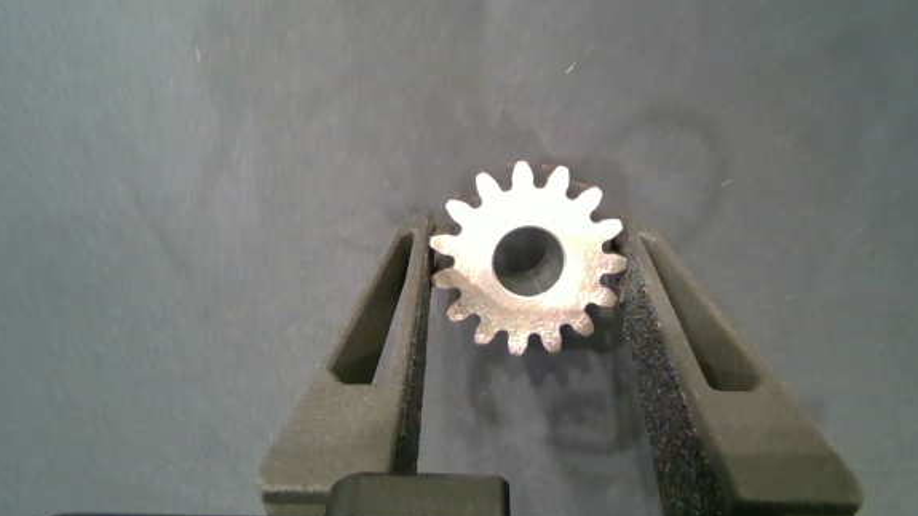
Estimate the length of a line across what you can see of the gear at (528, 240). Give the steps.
Real span: about 4.2 cm
Opposite edges: (525, 161), (532, 332)
Span in the image = sqrt((532 - 525)^2 + (332 - 161)^2) = 171 px
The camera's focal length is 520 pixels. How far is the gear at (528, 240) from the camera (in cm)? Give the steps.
Distance = focal length * real span / span in the image = 520 * 4.2 / 171 = 12.8 cm
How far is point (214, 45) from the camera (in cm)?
15.1
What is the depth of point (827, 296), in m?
0.16
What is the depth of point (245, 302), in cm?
15.8
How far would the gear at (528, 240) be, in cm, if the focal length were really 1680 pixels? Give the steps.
Distance = focal length * real span / span in the image = 1680 * 4.2 / 171 = 41.3 cm
